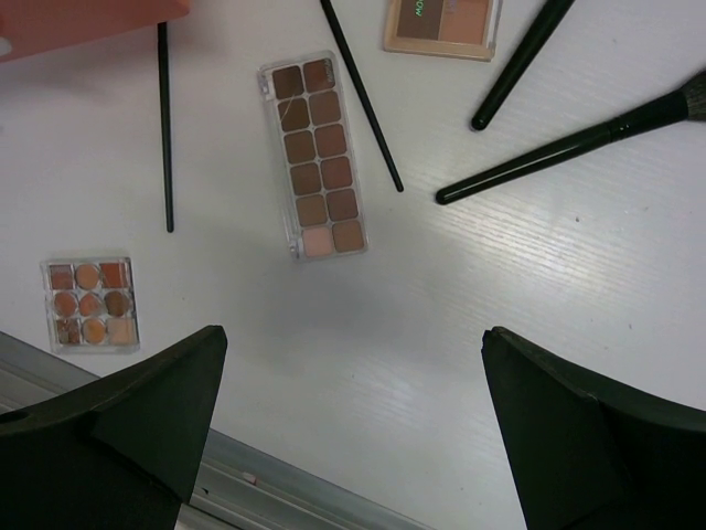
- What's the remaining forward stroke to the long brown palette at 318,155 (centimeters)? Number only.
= 16.2
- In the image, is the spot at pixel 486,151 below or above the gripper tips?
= Above
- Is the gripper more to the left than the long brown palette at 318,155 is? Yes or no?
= No
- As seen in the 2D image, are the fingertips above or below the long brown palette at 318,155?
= Below
